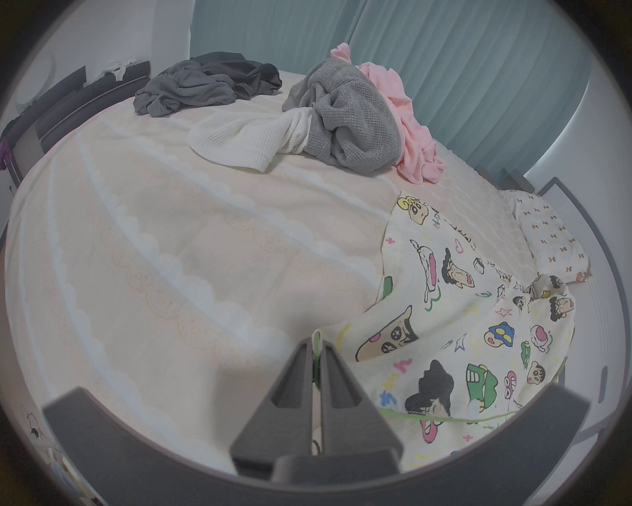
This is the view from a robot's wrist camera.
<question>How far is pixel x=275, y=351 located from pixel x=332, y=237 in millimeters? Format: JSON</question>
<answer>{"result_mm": 93}</answer>
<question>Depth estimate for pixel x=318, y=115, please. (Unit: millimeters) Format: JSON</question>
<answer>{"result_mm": 167}</answer>
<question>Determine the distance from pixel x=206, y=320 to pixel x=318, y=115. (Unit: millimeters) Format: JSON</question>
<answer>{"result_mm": 227}</answer>
